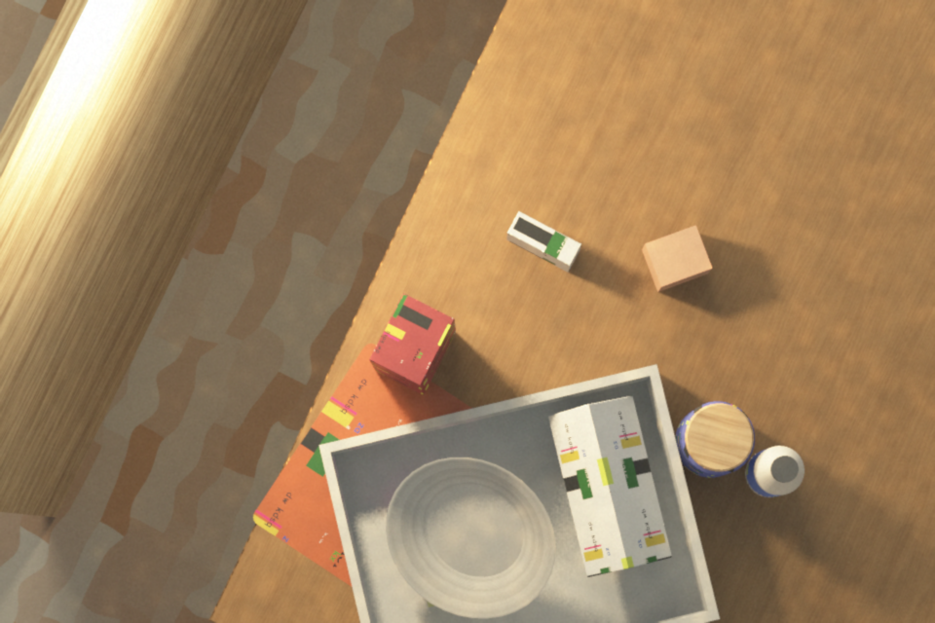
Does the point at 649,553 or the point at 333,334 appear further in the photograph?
the point at 333,334

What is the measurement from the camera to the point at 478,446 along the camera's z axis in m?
3.074

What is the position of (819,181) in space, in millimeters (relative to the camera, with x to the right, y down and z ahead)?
(419, -155, 3104)

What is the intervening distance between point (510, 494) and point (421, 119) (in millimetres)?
1042

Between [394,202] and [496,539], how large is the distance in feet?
3.201

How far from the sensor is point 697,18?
3.123m

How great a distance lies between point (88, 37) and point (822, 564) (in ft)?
3.506

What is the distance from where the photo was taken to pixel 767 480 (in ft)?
9.637

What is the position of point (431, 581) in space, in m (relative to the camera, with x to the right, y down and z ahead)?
(-0.041, 0.312, 3.012)

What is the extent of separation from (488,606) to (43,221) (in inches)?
26.48

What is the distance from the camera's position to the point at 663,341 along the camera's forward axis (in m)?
3.087

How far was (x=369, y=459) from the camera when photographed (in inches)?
120.97

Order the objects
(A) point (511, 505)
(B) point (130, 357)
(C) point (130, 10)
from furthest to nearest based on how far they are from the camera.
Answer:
1. (B) point (130, 357)
2. (A) point (511, 505)
3. (C) point (130, 10)

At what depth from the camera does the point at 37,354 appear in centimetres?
313.9

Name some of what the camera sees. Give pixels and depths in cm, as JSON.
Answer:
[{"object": "box", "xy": [610, 486], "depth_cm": 297.0}]

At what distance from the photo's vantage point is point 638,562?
117.00 inches

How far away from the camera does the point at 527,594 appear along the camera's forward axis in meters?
2.975

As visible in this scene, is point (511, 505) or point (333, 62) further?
point (333, 62)
